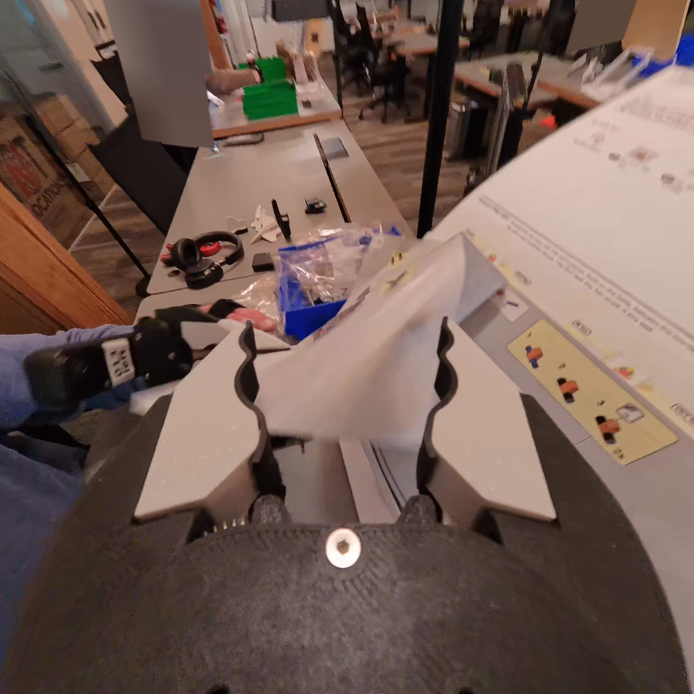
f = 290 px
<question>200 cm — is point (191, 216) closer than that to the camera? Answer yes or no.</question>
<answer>Yes</answer>
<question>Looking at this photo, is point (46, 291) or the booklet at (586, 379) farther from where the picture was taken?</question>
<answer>point (46, 291)</answer>
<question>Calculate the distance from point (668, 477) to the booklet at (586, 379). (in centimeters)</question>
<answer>6.2</answer>
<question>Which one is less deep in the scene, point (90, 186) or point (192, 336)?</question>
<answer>point (192, 336)</answer>
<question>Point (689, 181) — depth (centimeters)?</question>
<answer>21.1</answer>
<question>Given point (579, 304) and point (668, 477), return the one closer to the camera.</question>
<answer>point (668, 477)</answer>
